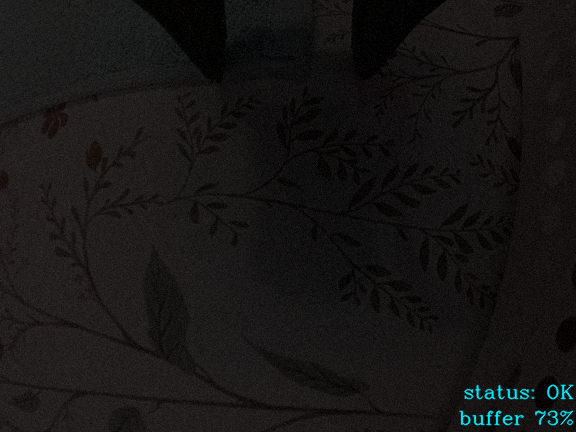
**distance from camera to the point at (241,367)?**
86 millimetres.

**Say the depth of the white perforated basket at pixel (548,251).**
64 millimetres.

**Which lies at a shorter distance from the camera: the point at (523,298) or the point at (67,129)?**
The point at (523,298).

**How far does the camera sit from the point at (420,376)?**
85 millimetres.

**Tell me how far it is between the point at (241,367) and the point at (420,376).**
58 millimetres.

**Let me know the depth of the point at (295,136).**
93 millimetres.

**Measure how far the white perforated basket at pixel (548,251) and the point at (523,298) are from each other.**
15 millimetres.

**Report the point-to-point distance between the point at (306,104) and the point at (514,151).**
80 millimetres.

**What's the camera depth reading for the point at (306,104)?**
94 millimetres.

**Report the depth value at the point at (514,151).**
92 millimetres.

